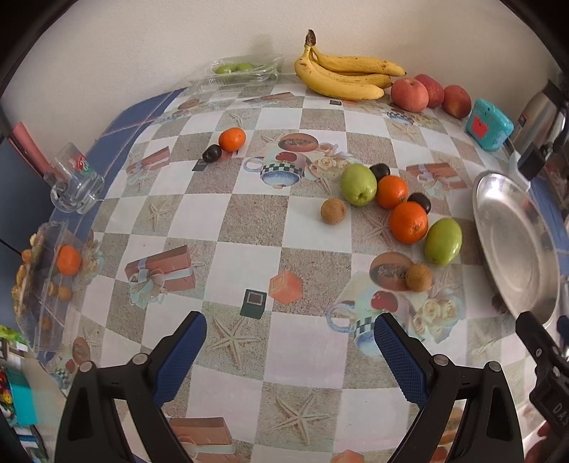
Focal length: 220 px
Please report the distance between the lens and the spot at [449, 332]. Reply in plain English. Estimated at 16.0 cm.
Please report the distance between the lens and the spot at [175, 296]. Reply in plain English. Estimated at 19.4 cm.
Please report the distance between the lens and the spot at [262, 296]. Reply in plain English. Estimated at 19.0 cm.
Please report the distance between the lens and the spot at [221, 313]. Reply in plain English. Estimated at 18.5 cm.
